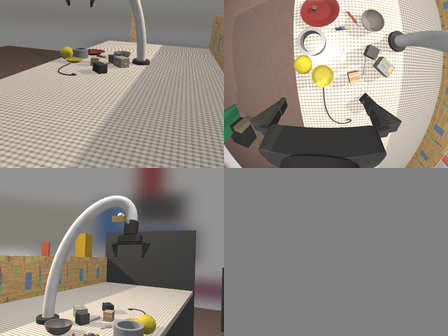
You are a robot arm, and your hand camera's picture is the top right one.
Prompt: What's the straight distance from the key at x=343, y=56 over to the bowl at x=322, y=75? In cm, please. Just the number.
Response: 10.7

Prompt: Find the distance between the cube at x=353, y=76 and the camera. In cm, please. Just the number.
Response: 36.6

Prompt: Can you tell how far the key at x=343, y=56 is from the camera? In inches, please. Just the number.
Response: 15.0

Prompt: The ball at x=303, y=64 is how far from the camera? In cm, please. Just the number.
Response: 32.5

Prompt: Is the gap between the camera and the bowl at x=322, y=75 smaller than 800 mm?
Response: yes

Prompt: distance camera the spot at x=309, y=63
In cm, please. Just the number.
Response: 33.9

